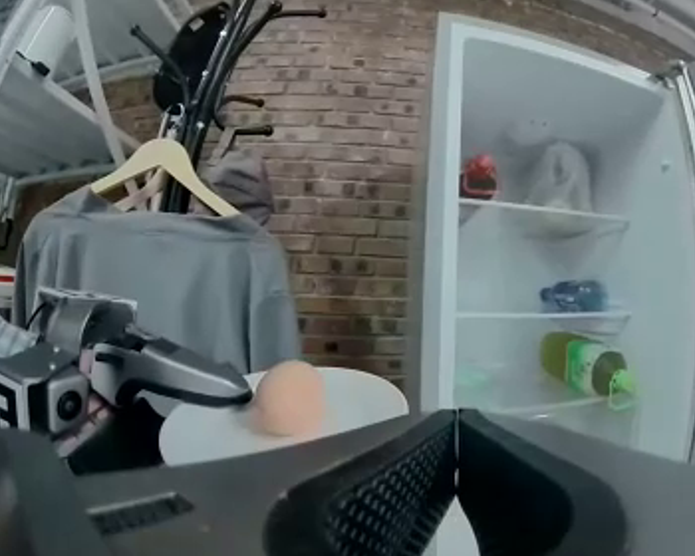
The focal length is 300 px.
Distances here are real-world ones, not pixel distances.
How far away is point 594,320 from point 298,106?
1.123 metres

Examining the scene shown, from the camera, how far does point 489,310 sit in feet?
2.414

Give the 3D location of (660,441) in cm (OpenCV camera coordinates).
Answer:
(54.3, 32.7, 31.7)

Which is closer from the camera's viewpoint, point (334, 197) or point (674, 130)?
point (674, 130)

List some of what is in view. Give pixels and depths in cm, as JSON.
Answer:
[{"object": "open fridge", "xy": [507, 149], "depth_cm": 63.3}]

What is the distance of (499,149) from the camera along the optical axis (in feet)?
2.107

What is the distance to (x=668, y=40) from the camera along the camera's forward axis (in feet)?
2.543

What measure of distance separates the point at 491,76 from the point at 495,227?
424 mm

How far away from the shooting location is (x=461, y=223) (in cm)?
75.5

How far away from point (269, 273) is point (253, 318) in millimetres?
73

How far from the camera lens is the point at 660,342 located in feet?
1.141

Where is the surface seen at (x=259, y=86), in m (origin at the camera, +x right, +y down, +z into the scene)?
(-0.354, -0.669, 1.023)

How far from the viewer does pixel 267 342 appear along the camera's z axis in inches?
18.47

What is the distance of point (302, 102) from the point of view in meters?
0.994

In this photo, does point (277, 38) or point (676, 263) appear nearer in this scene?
point (676, 263)

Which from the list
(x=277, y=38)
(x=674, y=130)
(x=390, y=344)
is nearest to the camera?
(x=674, y=130)

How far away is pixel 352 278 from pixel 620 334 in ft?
2.426

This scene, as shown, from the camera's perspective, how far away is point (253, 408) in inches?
7.75
